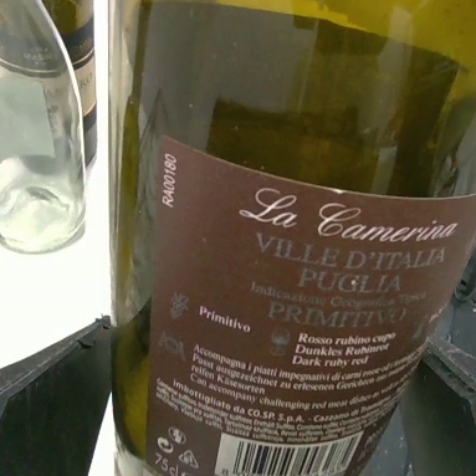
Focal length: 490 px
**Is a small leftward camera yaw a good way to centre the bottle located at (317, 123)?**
No.

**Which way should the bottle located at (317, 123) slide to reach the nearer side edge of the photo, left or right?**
Right.

